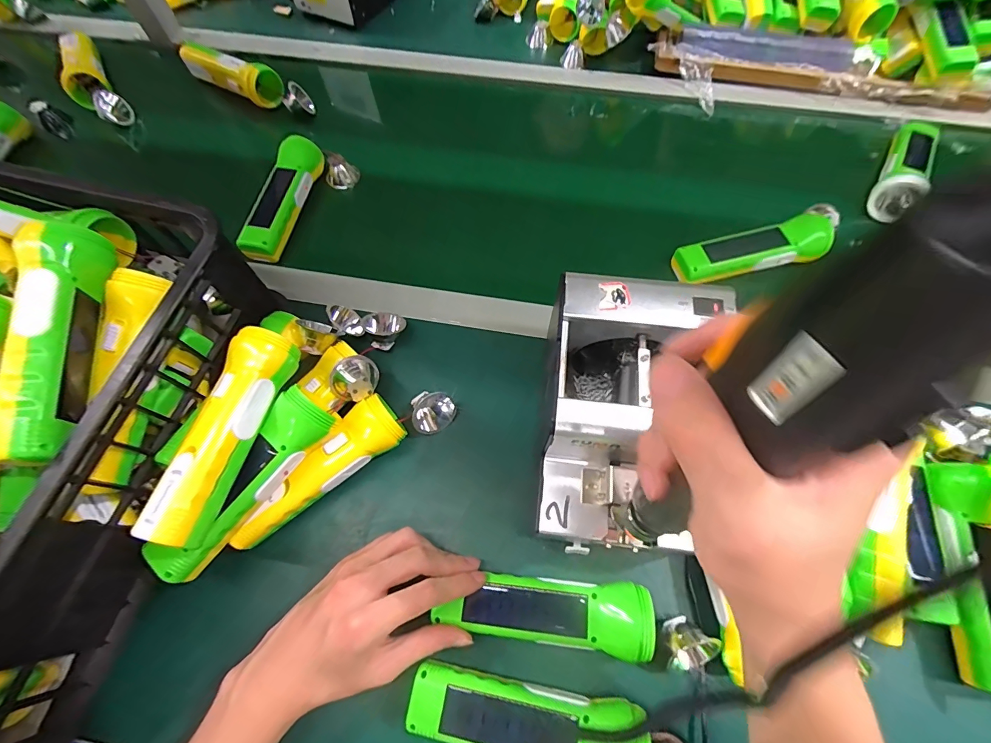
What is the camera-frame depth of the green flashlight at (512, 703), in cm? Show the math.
Edge pixels: (415, 674), (643, 721)
Actual size parallel to the image plane ≈ 16.4 cm
Size in the image = sqrt((643 - 415)^2 + (721 - 674)^2) = 233 px
Focal length ≈ 420 px
Distance = focal length * actual size / size in the image = 420 * 16.4 / 233 = 29.6 cm
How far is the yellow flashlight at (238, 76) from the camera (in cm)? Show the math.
Edge pixels: (179, 47), (284, 96)
Actual size parallel to the image plane ≈ 16.9 cm
Size in the image = sqrt((284 - 179)^2 + (96 - 47)^2) = 116 px
Distance = focal length * actual size / size in the image = 420 * 16.9 / 116 = 61.2 cm
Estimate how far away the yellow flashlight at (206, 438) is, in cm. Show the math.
Edge pixels: (276, 332), (162, 546)
Actual size parallel to the image plane ≈ 18.4 cm
Size in the image = sqrt((276 - 162)^2 + (546 - 332)^2) = 242 px
Distance = focal length * actual size / size in the image = 420 * 18.4 / 242 = 31.9 cm
